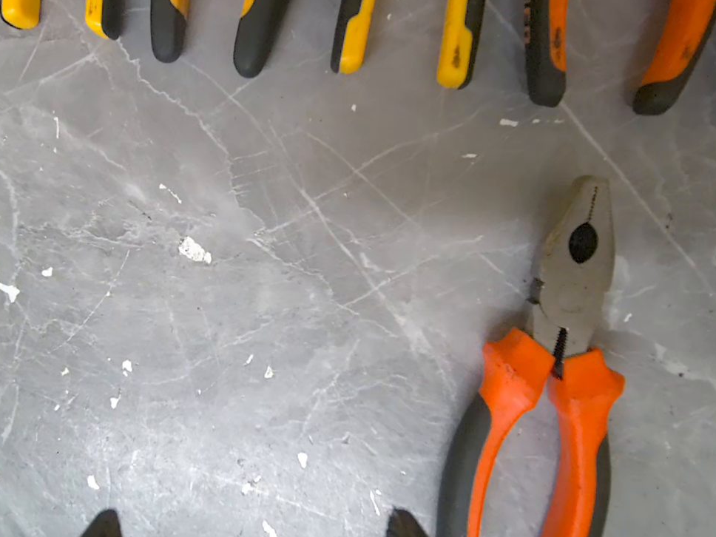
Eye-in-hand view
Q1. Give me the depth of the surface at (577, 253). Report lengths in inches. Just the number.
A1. 7.7

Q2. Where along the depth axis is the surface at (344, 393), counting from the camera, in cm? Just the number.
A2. 21.2

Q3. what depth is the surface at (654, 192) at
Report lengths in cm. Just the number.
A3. 21.0

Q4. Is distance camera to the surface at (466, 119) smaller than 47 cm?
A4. Yes.

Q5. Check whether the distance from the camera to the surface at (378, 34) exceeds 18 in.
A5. No.

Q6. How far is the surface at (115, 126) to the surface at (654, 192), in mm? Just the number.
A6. 211

